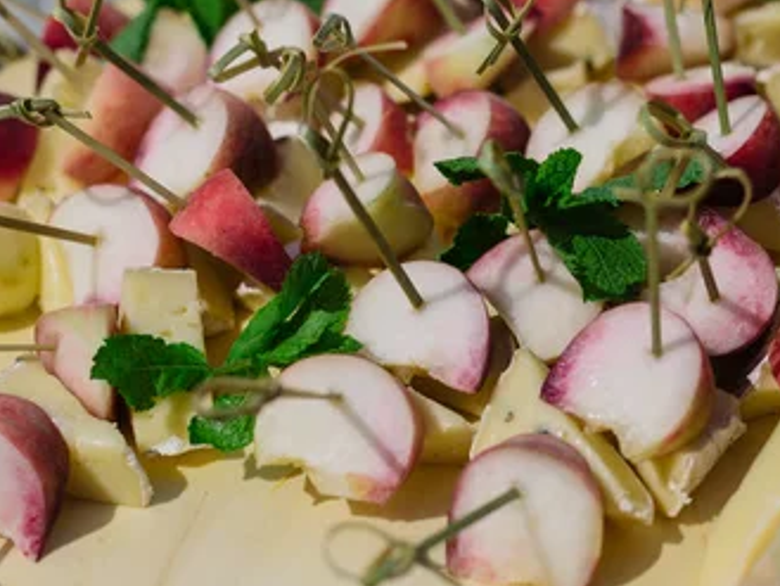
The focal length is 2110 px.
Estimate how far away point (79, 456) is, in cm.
40.9
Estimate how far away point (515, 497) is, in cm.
38.4
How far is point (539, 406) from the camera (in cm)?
40.4
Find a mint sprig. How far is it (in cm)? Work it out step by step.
Location: (247, 357)
Edge pixels: (122, 397), (352, 300)
Apparent span = √((352 - 122)² + (397 - 300)²) = 250 px
True span ≈ 4.9 cm
Distance from the camera = focal length × true span / apparent span = 2110 × 4.9 / 250 = 41.4 cm
